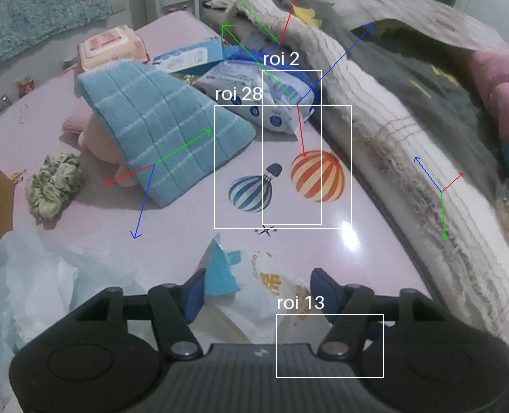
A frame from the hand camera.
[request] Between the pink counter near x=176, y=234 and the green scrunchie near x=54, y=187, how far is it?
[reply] 0.147 m
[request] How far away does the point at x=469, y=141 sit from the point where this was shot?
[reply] 0.234 m
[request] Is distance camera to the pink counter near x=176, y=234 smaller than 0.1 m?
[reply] no
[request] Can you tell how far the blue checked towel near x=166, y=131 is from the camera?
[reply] 0.198 m
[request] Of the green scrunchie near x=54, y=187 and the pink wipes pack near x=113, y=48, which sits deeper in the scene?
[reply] the pink wipes pack
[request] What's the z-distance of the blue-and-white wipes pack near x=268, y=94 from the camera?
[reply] 0.239 m
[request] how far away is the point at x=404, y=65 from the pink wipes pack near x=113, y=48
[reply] 0.471 m
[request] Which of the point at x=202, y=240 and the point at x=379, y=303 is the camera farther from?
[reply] the point at x=202, y=240
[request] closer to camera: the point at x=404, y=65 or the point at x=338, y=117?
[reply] the point at x=338, y=117
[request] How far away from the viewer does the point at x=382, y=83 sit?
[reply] 0.271 m
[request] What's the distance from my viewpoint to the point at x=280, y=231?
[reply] 0.221 m
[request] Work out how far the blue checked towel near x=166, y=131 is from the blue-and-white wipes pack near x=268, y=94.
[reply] 0.108 m
